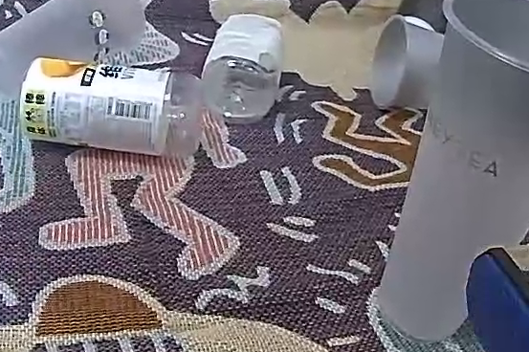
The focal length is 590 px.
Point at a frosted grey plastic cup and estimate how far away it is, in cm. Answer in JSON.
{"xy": [407, 59], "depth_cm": 49.0}
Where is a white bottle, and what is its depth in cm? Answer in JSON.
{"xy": [241, 77], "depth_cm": 47.4}
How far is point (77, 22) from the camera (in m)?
0.51
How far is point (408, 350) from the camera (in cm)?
29.7
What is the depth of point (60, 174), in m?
0.41
